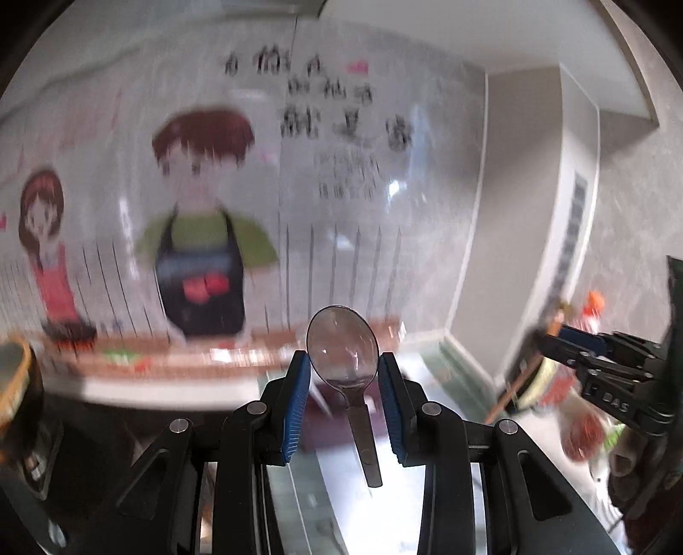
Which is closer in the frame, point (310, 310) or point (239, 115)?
point (239, 115)

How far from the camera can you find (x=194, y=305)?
418mm

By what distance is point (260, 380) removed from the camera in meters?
0.500

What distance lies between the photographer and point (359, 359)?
12.0 cm

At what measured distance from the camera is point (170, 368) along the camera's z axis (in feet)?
1.460

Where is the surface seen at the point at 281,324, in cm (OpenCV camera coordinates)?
(-11.6, 6.8, 48.7)

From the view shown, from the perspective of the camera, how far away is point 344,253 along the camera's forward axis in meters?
0.461

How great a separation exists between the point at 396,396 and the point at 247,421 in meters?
0.050

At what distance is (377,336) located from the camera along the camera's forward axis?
22.14 inches

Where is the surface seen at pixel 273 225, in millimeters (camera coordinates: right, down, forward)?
(-110, -101, 404)

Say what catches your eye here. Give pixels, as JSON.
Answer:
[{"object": "clear plastic spoon", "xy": [342, 348]}]

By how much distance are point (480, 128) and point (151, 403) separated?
2.890 feet

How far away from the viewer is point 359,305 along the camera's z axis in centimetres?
51.9

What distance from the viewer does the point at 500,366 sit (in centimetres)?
45.2

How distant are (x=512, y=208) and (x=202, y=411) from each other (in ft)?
2.289

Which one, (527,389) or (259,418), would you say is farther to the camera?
(527,389)

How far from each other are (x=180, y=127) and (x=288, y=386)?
1.348ft

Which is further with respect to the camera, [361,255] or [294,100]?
[361,255]
